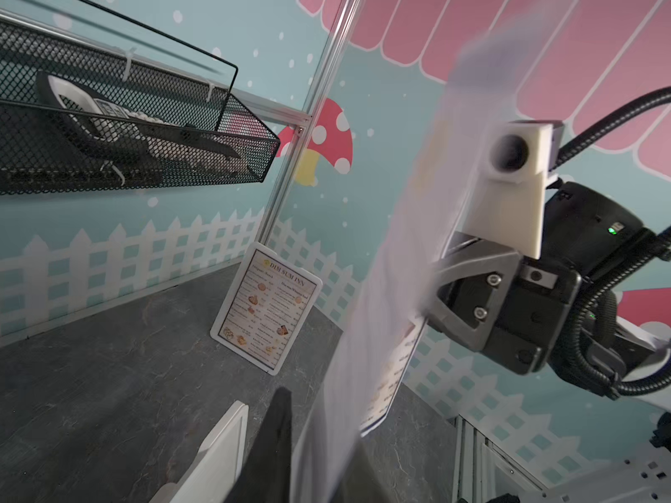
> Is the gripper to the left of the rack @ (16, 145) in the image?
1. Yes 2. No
2
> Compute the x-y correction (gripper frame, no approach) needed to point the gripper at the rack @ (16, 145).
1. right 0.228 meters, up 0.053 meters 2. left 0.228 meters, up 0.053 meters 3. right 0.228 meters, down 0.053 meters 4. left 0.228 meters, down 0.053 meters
2
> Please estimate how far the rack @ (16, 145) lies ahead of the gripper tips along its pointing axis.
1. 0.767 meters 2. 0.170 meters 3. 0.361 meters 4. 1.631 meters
2
